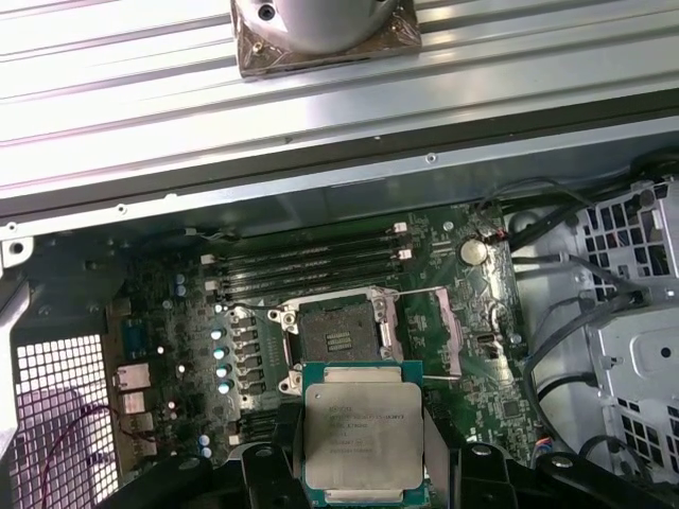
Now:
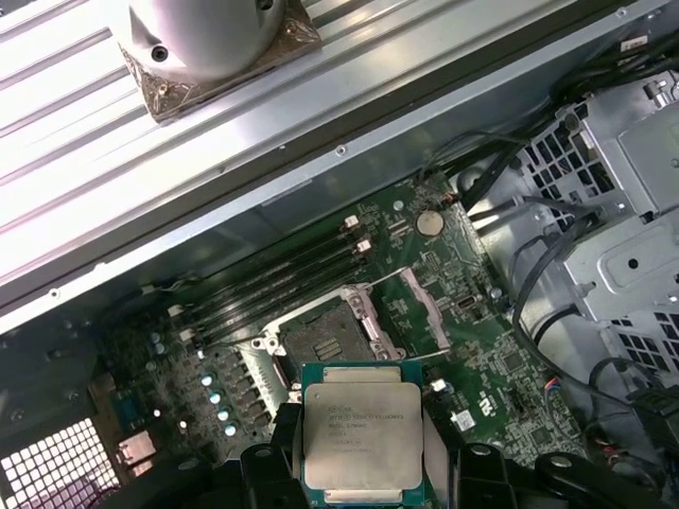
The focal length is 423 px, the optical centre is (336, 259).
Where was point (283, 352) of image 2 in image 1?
[296, 331]
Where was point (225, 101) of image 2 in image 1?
[310, 76]
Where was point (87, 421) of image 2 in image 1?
[96, 337]
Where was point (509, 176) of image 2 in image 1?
[561, 231]
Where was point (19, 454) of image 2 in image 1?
[33, 347]
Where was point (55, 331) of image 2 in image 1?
[97, 244]
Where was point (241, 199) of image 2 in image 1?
[318, 175]
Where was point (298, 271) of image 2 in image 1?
[334, 259]
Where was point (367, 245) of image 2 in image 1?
[408, 255]
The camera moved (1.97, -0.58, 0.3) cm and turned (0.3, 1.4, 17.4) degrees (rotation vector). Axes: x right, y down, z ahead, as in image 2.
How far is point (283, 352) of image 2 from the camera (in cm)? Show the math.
Match in image 1: (296, 331)
Lens distortion: small
With the camera's turn undone = (296, 331) rotated by (-0.3, -1.4, -17.4) degrees = (309, 344)
Shift in x = 309 − 283 = 26 px
Pixels from centre = 309 − 336 = -27 px
Depth = (focal length × move right − pixels from centre × move ahead) ÷ shift = (423 × 1.97 − (-27) × 0.3) ÷ 26 = (833.31 − (-8.1)) ÷ 26 = 841.41 ÷ 26 = 32.4 cm
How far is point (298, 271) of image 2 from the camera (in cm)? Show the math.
Match in image 1: (334, 259)
Lens distortion: small
With the camera's turn undone = (334, 259) rotated by (-0.3, -1.4, -17.4) degrees = (324, 263)
Shift in x = 324 − 298 = 26 px
Pixels from centre = 324 − 336 = -12 px
Depth = (focal length × move right − pixels from centre × move ahead) ÷ shift = (423 × 1.97 − (-12) × 0.3) ÷ 26 = (833.31 − (-3.6)) ÷ 26 = 836.91 ÷ 26 = 32.2 cm
